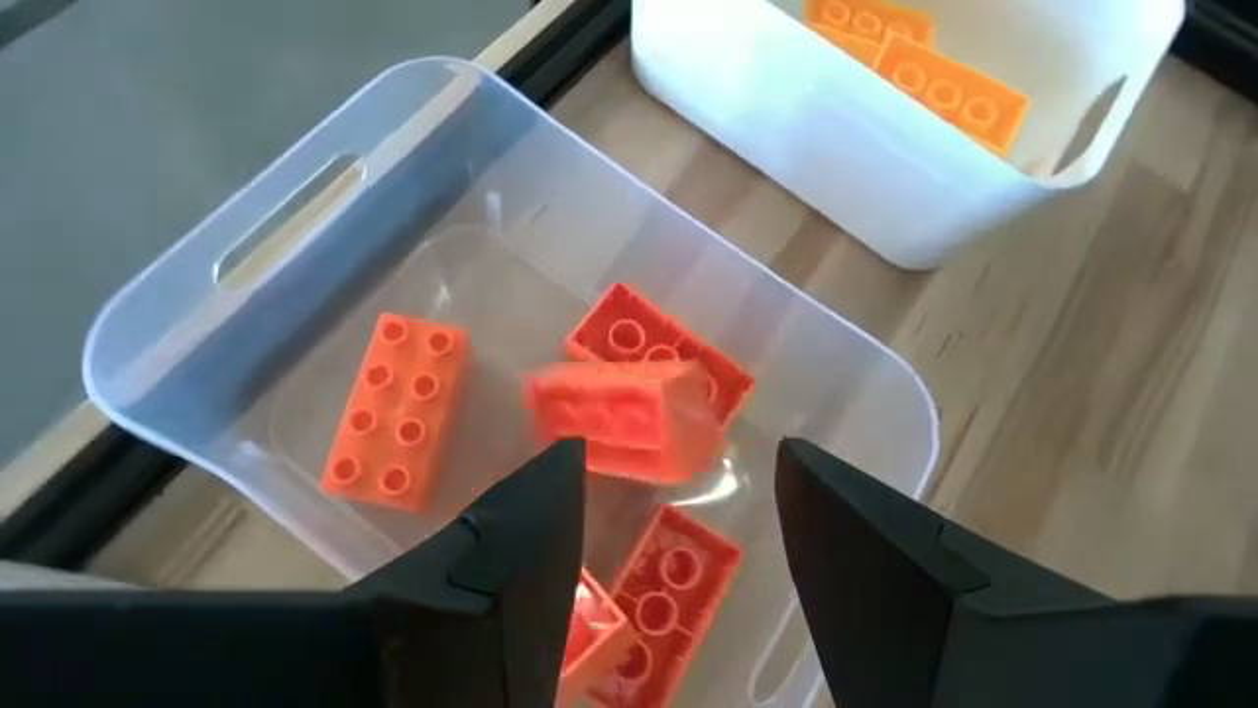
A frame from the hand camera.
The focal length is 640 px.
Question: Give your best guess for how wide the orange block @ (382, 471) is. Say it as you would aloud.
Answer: three centimetres

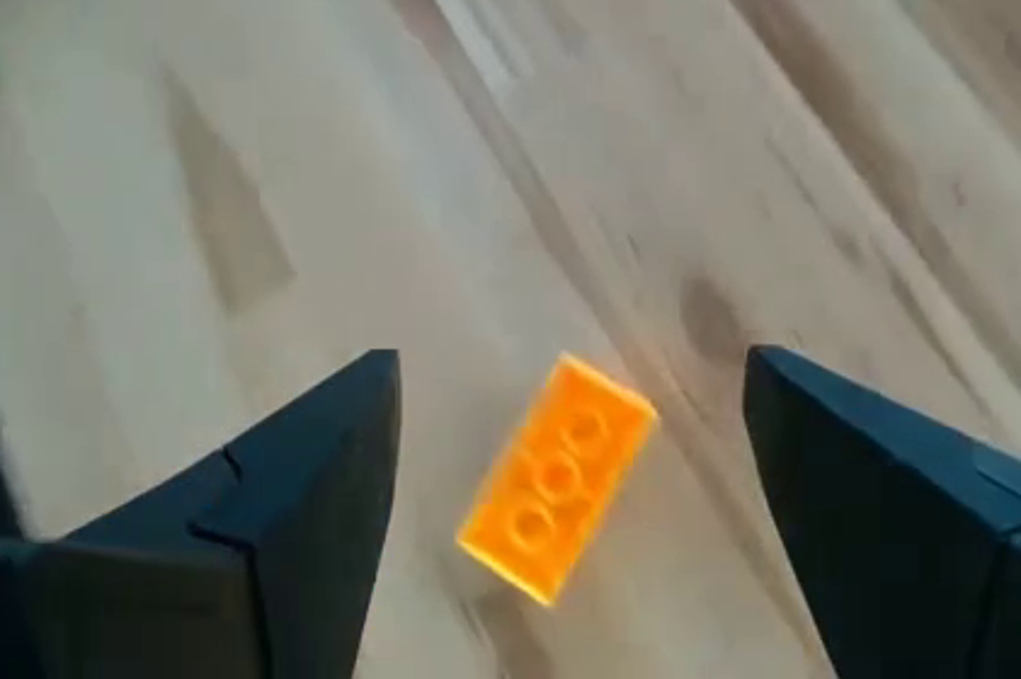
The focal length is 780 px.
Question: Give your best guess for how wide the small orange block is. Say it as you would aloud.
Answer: three centimetres

